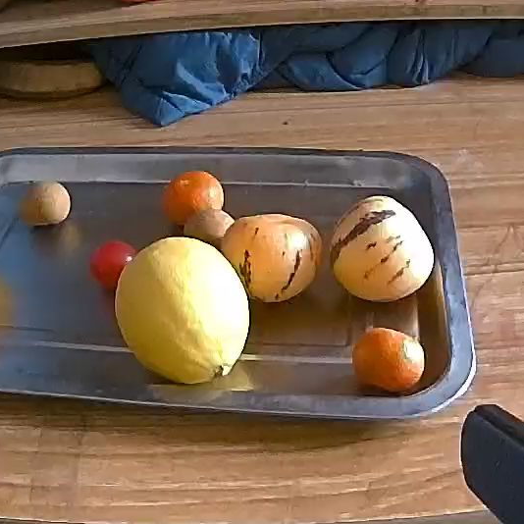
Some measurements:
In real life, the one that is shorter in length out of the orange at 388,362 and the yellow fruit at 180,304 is the orange.
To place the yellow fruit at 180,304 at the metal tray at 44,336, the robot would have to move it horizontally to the left in the image.
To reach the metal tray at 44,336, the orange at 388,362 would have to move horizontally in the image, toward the left.
